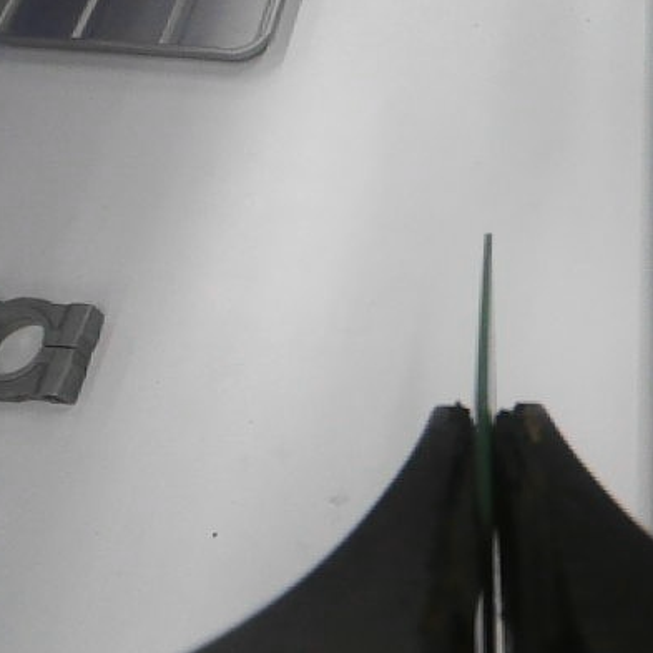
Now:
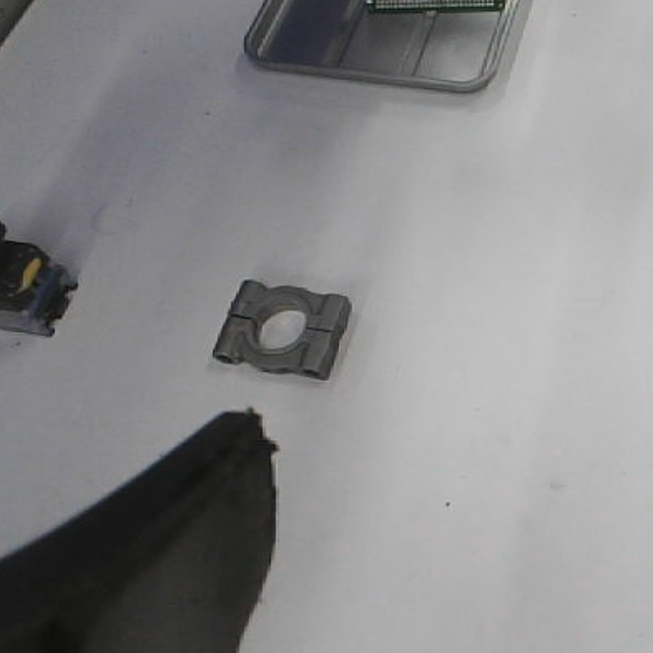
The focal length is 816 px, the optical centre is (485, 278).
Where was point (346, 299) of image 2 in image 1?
[94, 309]
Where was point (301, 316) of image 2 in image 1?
[41, 332]
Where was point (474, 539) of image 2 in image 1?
[244, 571]
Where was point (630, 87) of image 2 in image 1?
[421, 50]
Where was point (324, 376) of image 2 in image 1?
[70, 400]
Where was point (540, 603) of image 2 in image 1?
hidden
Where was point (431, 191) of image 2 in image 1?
[199, 177]
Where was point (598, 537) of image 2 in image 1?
hidden
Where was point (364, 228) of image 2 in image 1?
[121, 223]
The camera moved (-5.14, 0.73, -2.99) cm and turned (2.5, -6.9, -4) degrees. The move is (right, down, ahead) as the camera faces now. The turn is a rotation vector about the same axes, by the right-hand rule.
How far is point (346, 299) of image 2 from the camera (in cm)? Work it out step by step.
Match in image 1: (94, 309)
Lens distortion: small
With the camera's turn undone = (94, 309) rotated by (-2.5, 6.9, 4) degrees = (206, 320)
Parallax in x = 206 − 346 = -140 px
Pixels from centre = 206 − 485 = -279 px
Depth = (focal length × move right − pixels from centre × move ahead) ÷ parallax = (816 × (-5.14) − (-279) × (-2.99)) ÷ (-140) = (-4194.24 − 834.21) ÷ (-140) = -5028.45 ÷ (-140) = 35.9 cm
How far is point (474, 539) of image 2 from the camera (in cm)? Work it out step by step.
Match in image 1: (244, 571)
Lens distortion: small
With the camera's turn undone = (244, 571) rotated by (-2.5, 6.9, 4) degrees = (324, 589)
Parallax in x = 324 − 474 = -150 px
Pixels from centre = 324 − 485 = -161 px
Depth = (focal length × move right − pixels from centre × move ahead) ÷ parallax = (816 × (-5.14) − (-161) × (-2.99)) ÷ (-150) = (-4194.24 − 481.39) ÷ (-150) = -4675.63 ÷ (-150) = 31.2 cm
